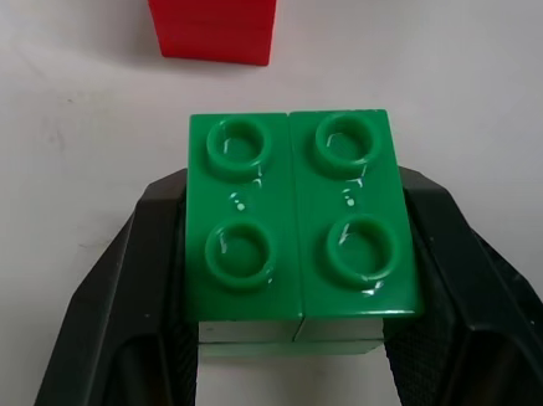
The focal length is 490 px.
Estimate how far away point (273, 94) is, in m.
0.136
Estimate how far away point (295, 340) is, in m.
0.081
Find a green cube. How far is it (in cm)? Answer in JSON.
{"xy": [242, 258], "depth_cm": 7.1}
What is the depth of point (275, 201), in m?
0.075
